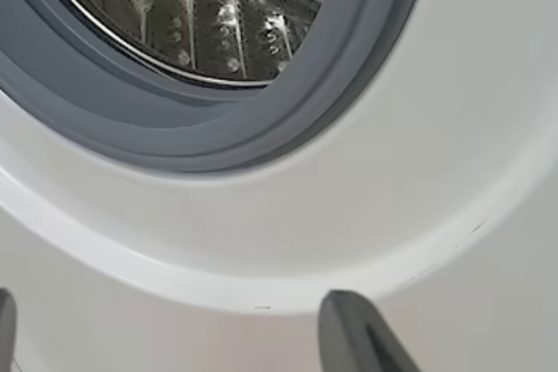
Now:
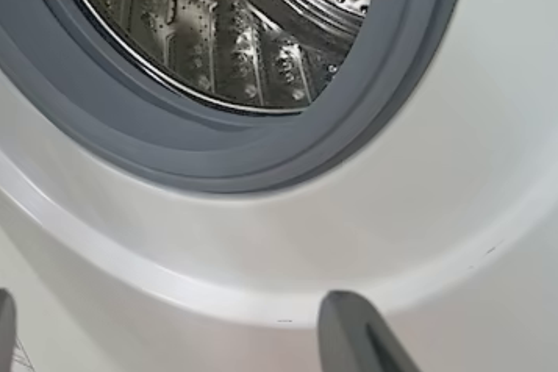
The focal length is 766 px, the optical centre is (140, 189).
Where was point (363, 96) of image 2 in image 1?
[335, 60]
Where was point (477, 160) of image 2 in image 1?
[461, 128]
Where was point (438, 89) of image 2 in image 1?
[416, 52]
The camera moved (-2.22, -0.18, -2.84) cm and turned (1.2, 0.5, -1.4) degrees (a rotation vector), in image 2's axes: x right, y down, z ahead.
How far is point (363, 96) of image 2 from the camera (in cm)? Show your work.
In image 1: (335, 60)
Lens distortion: small
Corrected for the turn = (335, 60) rotated by (-1.2, -0.5, 1.4) degrees = (330, 81)
Shift in x = 330 - 363 = -33 px
Pixels from centre = 330 - 140 = 190 px
Depth = (focal length × move right - pixels from centre × move ahead) / shift = (766 × (-2.22) - 190 × (-2.84)) / (-33) = (-1700.52 - (-539.6)) / (-33) = -1160.92 / (-33) = 35.2 cm
